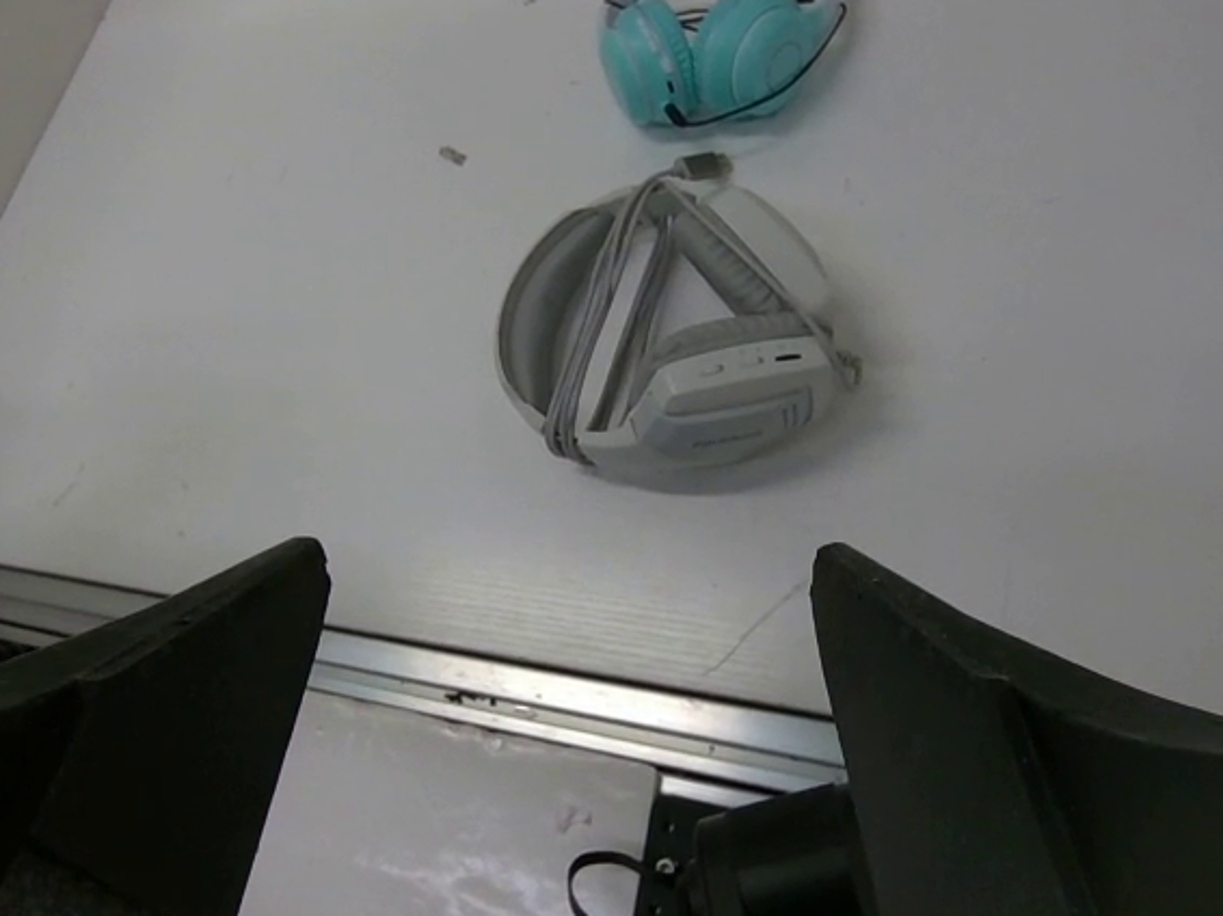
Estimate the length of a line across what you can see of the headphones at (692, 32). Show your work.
Real span ≈ 16.0 cm
Endpoints: (601, 32), (835, 32)
Span in the image = 835 - 601 = 234 px
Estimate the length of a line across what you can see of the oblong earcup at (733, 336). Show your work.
Real span ≈ 9.0 cm
Endpoints: (634, 377), (790, 313)
Span in the image = √((790 - 634)² + (377 - 313)²) = 169 px
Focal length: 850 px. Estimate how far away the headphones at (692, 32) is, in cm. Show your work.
Distance = focal length × real span / span in the image = 850 × 16.0 / 234 = 58.1 cm
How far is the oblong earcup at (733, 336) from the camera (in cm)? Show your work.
Distance = focal length × real span / span in the image = 850 × 9.0 / 169 = 45.3 cm
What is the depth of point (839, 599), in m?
0.133
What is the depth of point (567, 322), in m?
0.574
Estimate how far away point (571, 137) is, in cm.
65.6
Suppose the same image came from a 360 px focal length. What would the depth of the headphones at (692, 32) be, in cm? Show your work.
Distance = focal length × real span / span in the image = 360 × 16.0 / 234 = 24.6 cm
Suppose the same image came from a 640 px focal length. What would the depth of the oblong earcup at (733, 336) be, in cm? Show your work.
Distance = focal length × real span / span in the image = 640 × 9.0 / 169 = 34.1 cm
